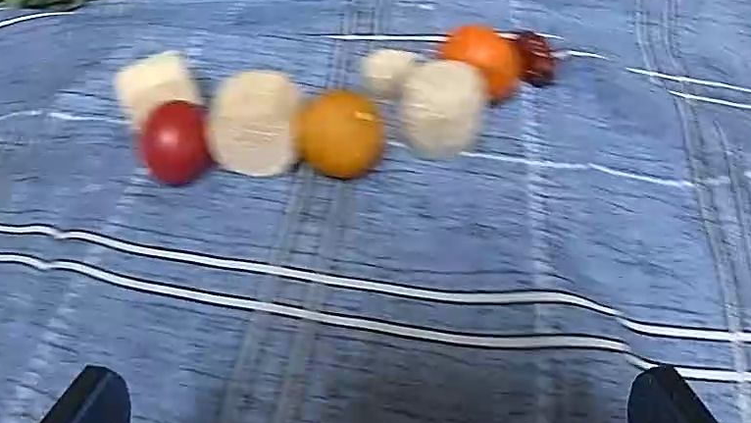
Suppose the small dark red fruit at (534, 56) is rotated so it points at the orange fruit at (340, 133). Does it then point right or left in the camera's view? Left.
As a shutter curtain closes across the frame starting from the left, which is hidden last, the small dark red fruit at (534, 56) or the orange fruit at (340, 133)? The small dark red fruit.
Cropping in from just one edge, from which edge, bottom or top, would the orange fruit at (340, 133) survive longer than the small dark red fruit at (534, 56)? Top.
